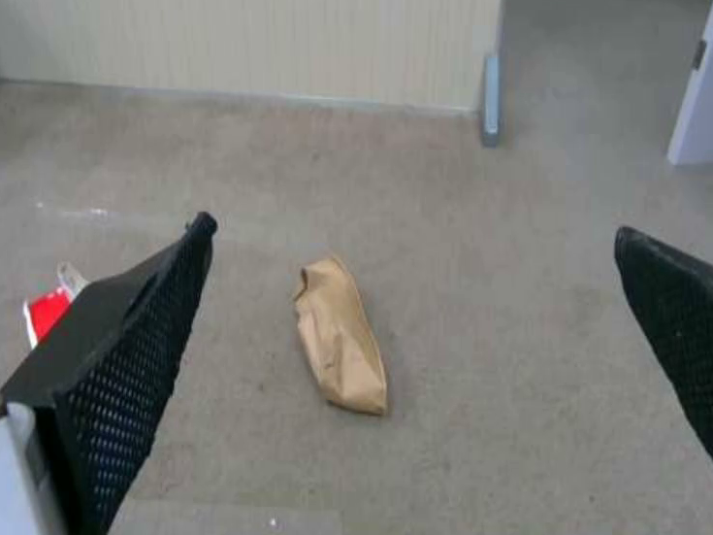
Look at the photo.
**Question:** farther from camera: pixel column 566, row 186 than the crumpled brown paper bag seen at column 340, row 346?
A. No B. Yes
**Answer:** B

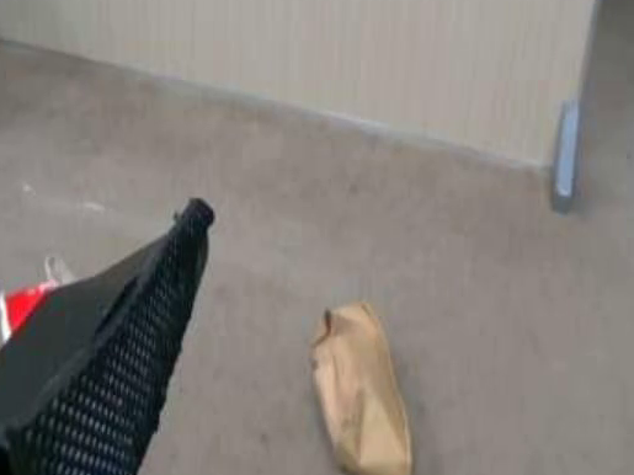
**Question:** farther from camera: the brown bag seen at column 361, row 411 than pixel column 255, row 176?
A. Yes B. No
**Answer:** B

